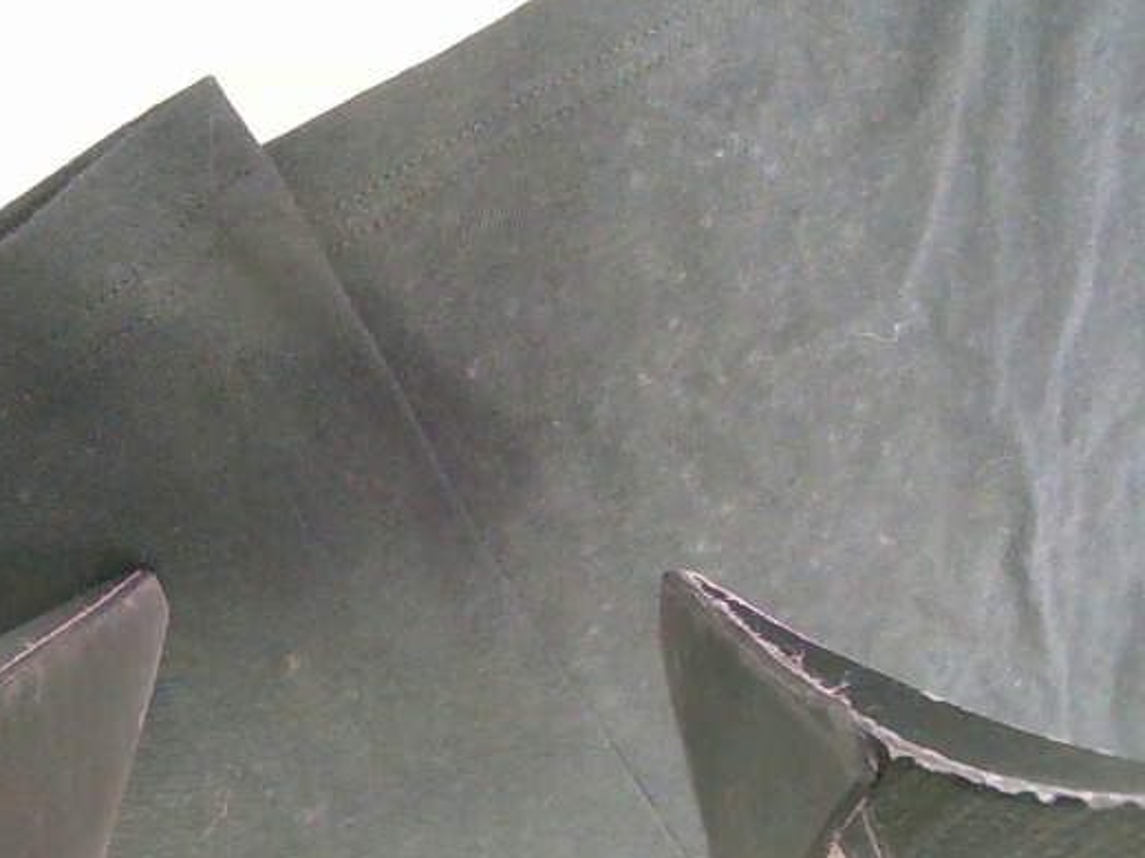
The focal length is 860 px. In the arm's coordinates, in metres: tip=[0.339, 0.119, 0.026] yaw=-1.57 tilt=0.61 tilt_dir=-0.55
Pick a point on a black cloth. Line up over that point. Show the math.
Black cloth: pixel (726, 272)
Going straight down, the gripper lands at: (380, 551)
Error right in the picture ≈ 0.073 m
Error up in the picture ≈ 0.049 m
Picture right, in the arm's axes = (cos(yaw), sin(yaw)) = (cos(-1.57), sin(-1.57)) = (0.001, -1.000)
Picture up, in the arm's axes = (-sin(yaw), cos(yaw)) = (1.000, 0.001)
Move = error right × picture right + error up × picture up = 0.073 × (0.001, -1.000) + 0.049 × (1.000, 0.001) = (0.049, -0.073) m
Target = tip + move = (0.339, 0.119) + (0.049, -0.073) = (0.388, 0.046) m
Length of the move = √(0.049² + (-0.073)²) = 0.088 m
Already lined up (within 0.02 m)? 0.088 ≥ 0.02, so no
